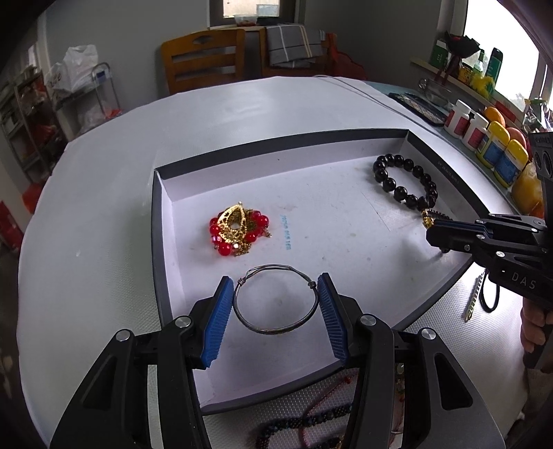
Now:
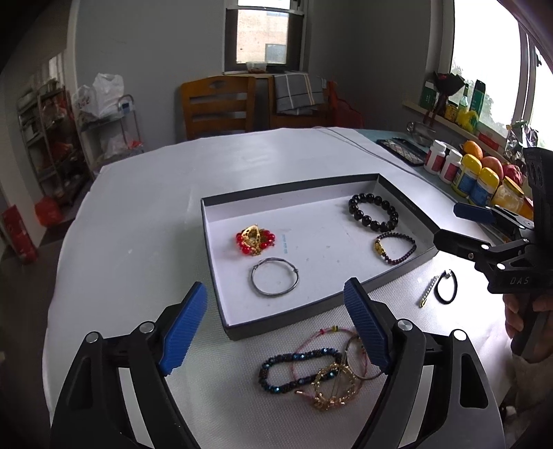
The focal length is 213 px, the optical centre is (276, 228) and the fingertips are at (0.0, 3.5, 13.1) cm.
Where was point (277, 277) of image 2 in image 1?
[278, 299]
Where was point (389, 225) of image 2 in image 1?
[428, 200]
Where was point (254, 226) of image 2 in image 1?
[237, 206]
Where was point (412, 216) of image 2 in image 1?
[452, 189]
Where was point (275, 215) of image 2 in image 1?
[272, 184]
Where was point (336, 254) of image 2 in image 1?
[365, 247]
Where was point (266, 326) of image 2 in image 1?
[265, 397]
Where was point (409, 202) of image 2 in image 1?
[450, 171]
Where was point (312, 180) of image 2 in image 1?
[321, 133]
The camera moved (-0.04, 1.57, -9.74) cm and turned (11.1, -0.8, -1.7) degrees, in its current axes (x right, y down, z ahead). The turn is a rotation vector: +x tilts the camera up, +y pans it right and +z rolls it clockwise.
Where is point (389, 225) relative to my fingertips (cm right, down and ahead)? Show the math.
In image 1: (428, 200)
Lens distortion: too large to triangulate
Depth ≈ 27.8 cm
Right of the camera ≈ 16.3 cm
Down from the camera ≈ -0.5 cm
Offset = (right, down, depth) - fingertips = (16.3, -0.5, 27.8) - (0.0, 3.5, 13.1) = (16.3, -4.0, 14.7) cm
If I closed now, would that point be between the fingertips? no
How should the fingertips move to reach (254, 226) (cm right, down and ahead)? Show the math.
In image 1: (237, 206)
Lens distortion: small
Without the rotation = (237, 206) rotated by (-11.1, 0.8, 1.7) degrees = (240, 246)
Disparity in y = 246 - 226 = 20 px
Pixels from centre = 246 - 228 = 18 px
Depth = (focal length × move down - pixels from centre × move ahead) / disparity = (213 × 1.57 - 18 × (-9.74)) / 20 = (334.41 - (-175.32)) / 20 = 509.73 / 20 = 25.5 cm
Right of the camera = (x - centre x) × depth / focal length = (254 - 276) × 25.5 / 213 = -2.6 cm
Down from the camera = (y - centre y) × depth / focal length = (226 - 228) × 25.5 / 213 = -0.2 cm
Offset = (right, down, depth) - fingertips = (-2.6, -0.2, 25.5) - (0.0, 3.5, 13.1) = (-2.6, -3.7, 12.4) cm
If I closed now, would that point be between the fingertips? no
